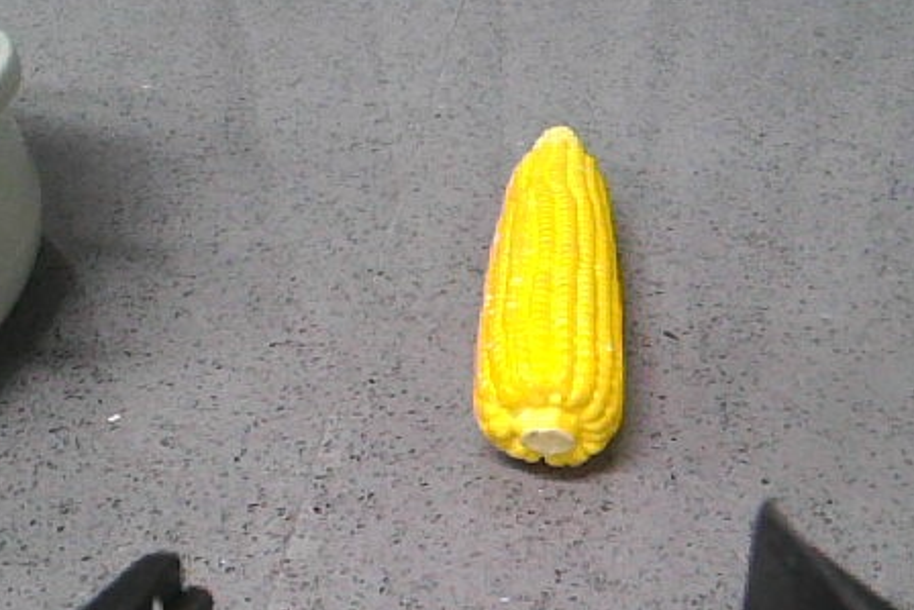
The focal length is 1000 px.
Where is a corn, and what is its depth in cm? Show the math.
Pixel: (549, 347)
Endpoints: (484, 295), (621, 295)
Span in pixels = 621 - 484 = 137 px
Physical span ≈ 4.9 cm
Depth = focal length * physical span / span in pixels = 1000 * 4.9 / 137 = 35.8 cm
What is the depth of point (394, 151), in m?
0.497
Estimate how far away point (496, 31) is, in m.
0.580
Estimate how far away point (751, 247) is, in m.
0.434
